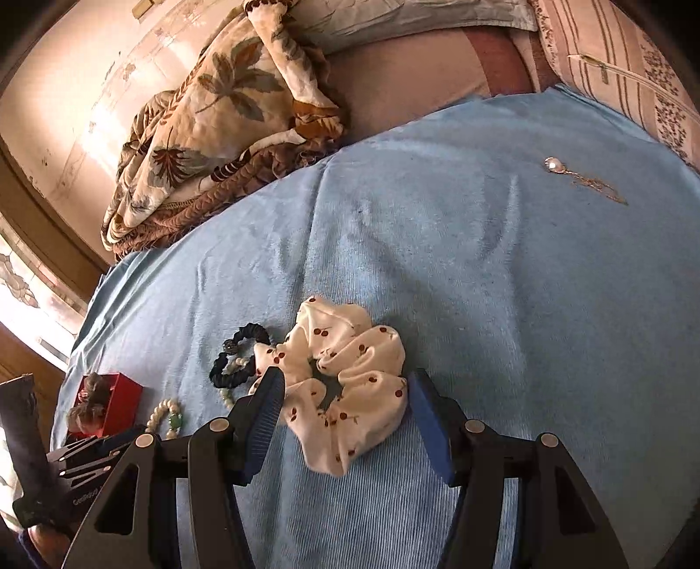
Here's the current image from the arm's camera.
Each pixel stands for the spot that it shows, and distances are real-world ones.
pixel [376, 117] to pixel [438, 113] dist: 3.8in
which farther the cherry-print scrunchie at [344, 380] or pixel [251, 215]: pixel [251, 215]
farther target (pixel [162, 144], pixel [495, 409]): pixel [162, 144]
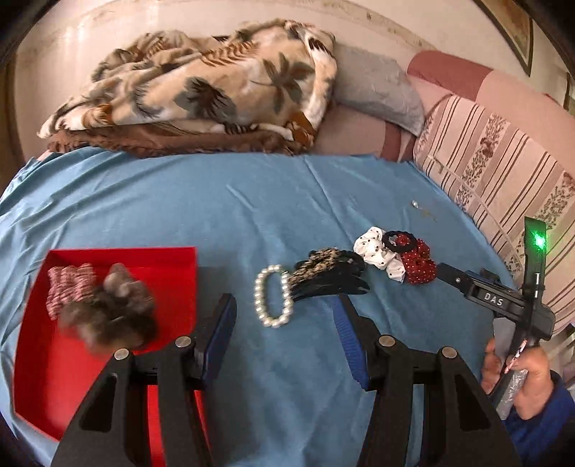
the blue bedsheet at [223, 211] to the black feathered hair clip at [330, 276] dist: 7.7in
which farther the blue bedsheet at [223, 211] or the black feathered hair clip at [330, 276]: the blue bedsheet
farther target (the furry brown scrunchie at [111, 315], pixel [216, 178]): pixel [216, 178]
